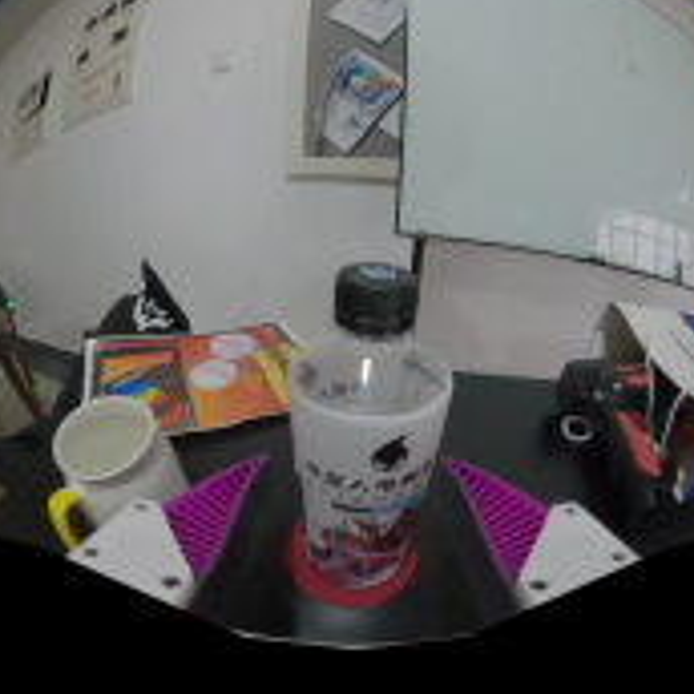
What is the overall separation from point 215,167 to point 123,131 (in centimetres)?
52.9

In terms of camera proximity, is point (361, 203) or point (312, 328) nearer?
point (361, 203)

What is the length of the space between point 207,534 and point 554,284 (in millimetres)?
1214

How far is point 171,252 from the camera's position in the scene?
1233mm

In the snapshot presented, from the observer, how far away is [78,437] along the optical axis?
181 millimetres

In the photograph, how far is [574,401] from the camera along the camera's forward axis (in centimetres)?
30.7

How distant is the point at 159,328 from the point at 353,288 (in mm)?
582

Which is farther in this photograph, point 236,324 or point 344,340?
point 236,324

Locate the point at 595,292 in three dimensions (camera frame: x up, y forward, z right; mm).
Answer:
(180, 1002, 869)

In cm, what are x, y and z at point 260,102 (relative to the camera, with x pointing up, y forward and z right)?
(78.9, 92.2, -29.0)

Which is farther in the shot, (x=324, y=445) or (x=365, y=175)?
(x=365, y=175)

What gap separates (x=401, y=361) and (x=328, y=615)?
0.566 feet

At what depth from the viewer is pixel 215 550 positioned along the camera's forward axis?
0.284ft

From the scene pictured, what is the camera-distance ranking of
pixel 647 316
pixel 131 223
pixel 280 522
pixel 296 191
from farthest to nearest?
pixel 131 223 > pixel 296 191 > pixel 647 316 > pixel 280 522

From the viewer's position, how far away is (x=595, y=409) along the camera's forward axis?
0.281 meters

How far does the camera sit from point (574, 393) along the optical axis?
308 mm

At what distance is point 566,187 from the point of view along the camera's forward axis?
53.7 cm

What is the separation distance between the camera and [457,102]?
51.8cm

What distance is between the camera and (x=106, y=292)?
4.561 ft

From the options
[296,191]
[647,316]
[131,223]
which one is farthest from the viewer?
[131,223]

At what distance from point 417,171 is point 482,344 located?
0.748m

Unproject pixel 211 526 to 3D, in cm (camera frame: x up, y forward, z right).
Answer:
(-6.0, 9.9, -4.5)

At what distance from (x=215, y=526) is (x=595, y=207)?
0.771 metres
